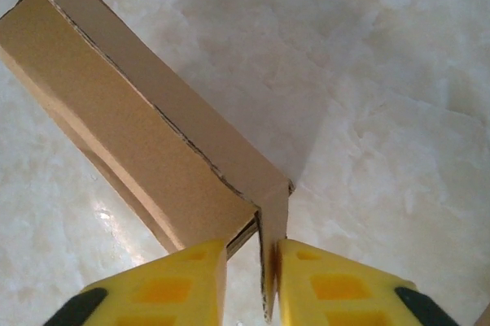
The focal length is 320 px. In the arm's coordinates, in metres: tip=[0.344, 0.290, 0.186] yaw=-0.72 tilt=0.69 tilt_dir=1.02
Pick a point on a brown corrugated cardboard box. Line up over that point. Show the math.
Brown corrugated cardboard box: pixel (189, 175)
Where the gripper would land: (279, 224)
Error right in the picture: about -0.025 m
Error up in the picture: about 0.025 m
Picture right, in the arm's axes = (cos(yaw), sin(yaw)) = (cos(-0.72), sin(-0.72)) = (0.752, -0.659)
Picture up, in the arm's axes = (-sin(yaw), cos(yaw)) = (0.659, 0.752)
Move = error right * picture right + error up * picture up = -0.025 * (0.752, -0.659) + 0.025 * (0.659, 0.752) = (-0.002, 0.035) m
Target = tip + move = (0.344, 0.290) + (-0.002, 0.035) = (0.342, 0.325) m
Length of the move = sqrt((-0.002)^2 + 0.035^2) = 0.035 m
Lined up already (within 0.02 m)? 0.035 >= 0.02, so no
